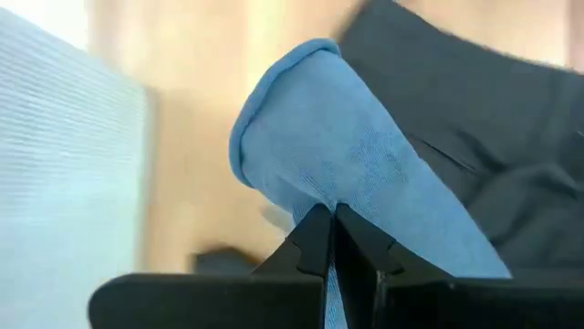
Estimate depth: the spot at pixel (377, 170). About 12.2 cm
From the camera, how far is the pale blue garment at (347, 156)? About 12.1 cm
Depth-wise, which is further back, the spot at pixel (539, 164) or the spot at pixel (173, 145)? The spot at pixel (173, 145)
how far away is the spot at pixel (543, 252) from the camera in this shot About 17.7 cm
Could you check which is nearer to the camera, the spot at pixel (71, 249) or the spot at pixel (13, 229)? The spot at pixel (13, 229)
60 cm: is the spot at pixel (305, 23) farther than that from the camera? No
